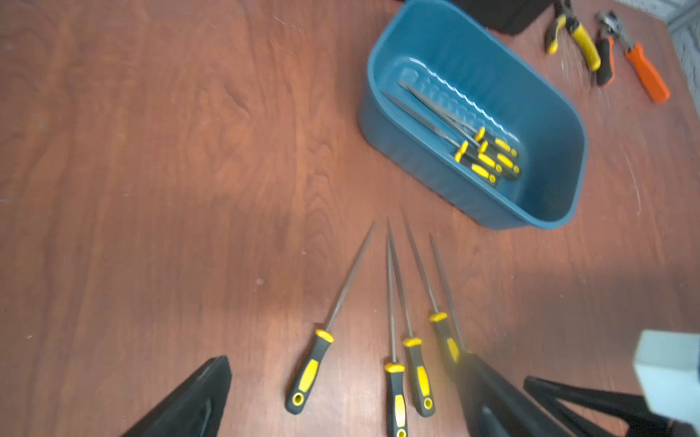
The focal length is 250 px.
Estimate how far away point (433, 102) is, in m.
0.306
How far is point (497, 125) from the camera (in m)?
0.327
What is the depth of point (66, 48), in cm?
21.7
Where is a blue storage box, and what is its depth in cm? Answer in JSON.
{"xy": [436, 50], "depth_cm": 29.9}
